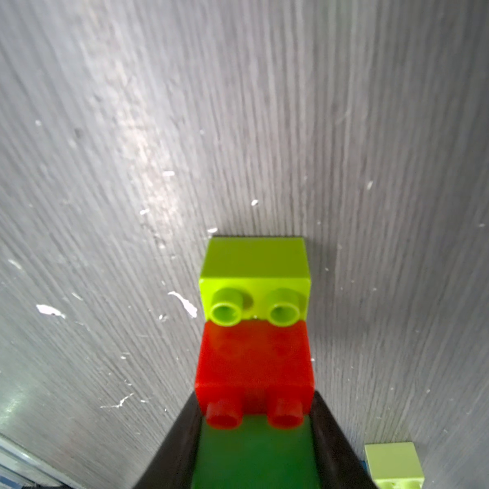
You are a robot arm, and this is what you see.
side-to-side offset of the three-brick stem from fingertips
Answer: Left by 0.003 meters
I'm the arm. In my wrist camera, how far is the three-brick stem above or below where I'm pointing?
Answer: Up by 0.028 meters
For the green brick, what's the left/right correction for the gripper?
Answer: Left by 0.003 meters
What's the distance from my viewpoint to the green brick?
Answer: Approximately 0.070 meters
